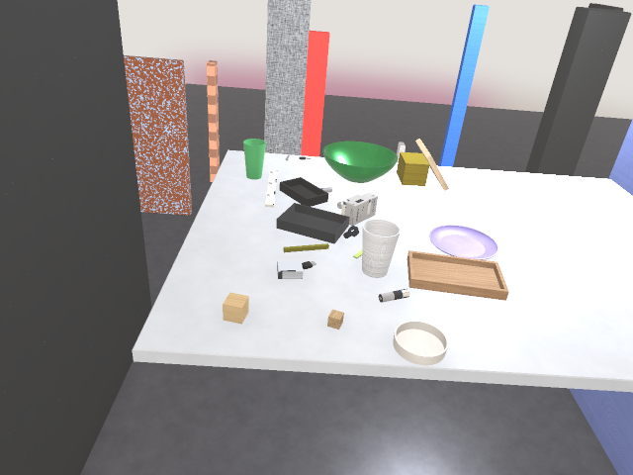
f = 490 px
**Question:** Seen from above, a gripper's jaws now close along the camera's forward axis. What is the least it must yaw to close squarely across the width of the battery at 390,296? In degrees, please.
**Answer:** 22

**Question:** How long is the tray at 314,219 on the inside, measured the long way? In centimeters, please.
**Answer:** 15.1

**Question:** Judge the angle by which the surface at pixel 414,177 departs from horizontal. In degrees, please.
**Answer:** 90

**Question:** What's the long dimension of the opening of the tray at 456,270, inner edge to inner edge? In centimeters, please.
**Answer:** 19.2

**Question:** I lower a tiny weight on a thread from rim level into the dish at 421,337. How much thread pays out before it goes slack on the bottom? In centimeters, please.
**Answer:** 1.8

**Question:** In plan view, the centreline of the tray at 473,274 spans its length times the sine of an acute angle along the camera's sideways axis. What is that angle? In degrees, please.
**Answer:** 86

